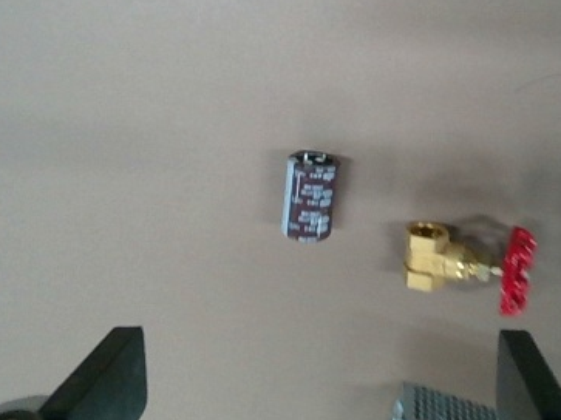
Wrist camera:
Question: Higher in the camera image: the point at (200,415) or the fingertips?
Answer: The fingertips are higher in the camera image.

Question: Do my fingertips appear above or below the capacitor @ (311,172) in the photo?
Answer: The fingertips appear below the capacitor @ (311,172) in the photo.

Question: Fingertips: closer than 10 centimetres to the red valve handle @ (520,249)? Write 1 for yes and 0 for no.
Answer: 0

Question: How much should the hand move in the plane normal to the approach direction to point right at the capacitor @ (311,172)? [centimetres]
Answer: Go 1.7 centimetres to the left and 2.7 centimetres up.

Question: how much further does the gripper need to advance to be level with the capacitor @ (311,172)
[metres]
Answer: 0.174 metres or so.

